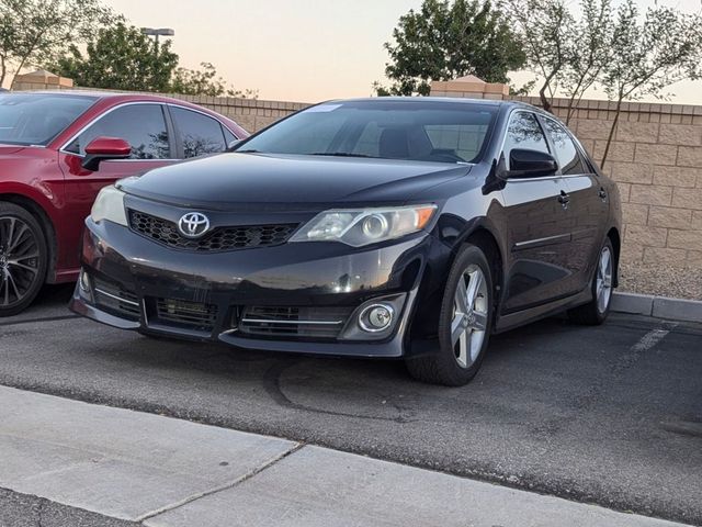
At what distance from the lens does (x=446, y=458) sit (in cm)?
400

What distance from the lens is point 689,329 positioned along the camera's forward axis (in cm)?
806

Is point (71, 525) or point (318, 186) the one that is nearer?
point (71, 525)

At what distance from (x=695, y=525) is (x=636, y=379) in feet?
7.84

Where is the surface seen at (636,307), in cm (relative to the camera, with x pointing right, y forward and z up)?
(253, 888, -39)

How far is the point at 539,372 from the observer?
5.84 meters

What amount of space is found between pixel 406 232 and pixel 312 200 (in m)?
0.47

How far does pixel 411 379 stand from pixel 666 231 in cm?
764

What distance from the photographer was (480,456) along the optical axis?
405cm

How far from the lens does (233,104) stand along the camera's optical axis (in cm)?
1490

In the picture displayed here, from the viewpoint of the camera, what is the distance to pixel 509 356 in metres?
6.29

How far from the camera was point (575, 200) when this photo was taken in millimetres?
6750

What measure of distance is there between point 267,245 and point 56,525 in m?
1.89

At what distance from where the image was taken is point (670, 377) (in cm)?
596

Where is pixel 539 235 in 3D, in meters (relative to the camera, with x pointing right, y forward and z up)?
(1.13, 6.04, 0.17)

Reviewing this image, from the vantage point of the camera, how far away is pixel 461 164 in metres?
5.54

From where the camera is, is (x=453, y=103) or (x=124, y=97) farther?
(x=124, y=97)

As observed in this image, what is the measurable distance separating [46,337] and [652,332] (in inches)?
178

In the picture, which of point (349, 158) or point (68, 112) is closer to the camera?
point (349, 158)

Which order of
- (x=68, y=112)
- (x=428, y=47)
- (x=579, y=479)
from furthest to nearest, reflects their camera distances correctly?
(x=428, y=47), (x=68, y=112), (x=579, y=479)

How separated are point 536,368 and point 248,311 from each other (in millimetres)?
2054

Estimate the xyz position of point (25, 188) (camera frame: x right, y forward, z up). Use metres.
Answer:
(-2.09, 6.45, 0.48)

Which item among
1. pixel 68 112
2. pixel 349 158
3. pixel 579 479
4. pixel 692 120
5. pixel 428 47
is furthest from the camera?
pixel 428 47
